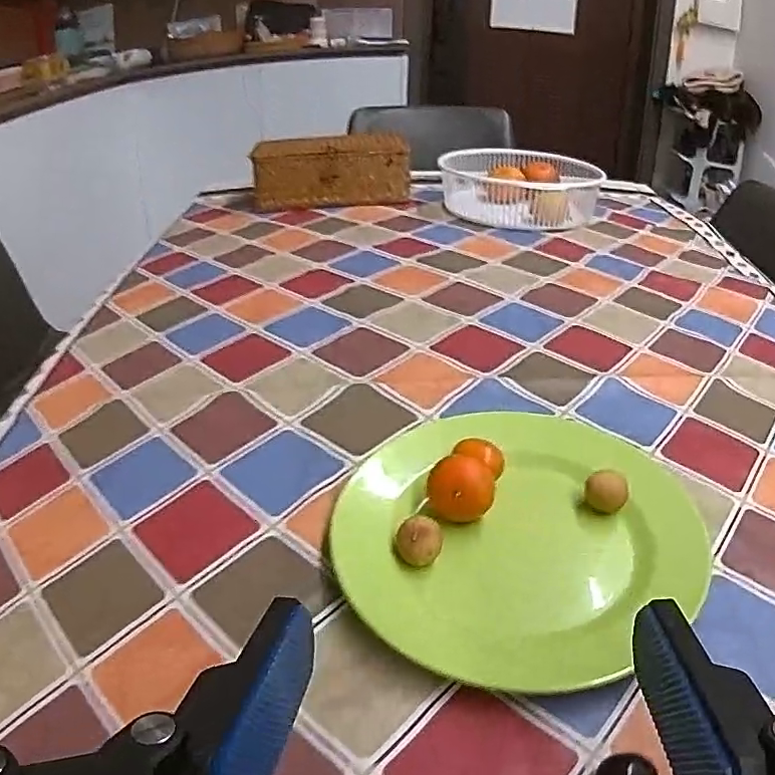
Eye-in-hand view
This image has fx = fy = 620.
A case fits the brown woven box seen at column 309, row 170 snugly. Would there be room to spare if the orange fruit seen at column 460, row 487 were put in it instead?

yes

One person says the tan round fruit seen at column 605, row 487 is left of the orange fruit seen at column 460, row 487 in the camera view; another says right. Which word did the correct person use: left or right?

right

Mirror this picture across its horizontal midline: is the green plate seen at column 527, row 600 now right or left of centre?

right

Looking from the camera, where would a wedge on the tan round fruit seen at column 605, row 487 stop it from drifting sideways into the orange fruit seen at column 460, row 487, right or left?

left

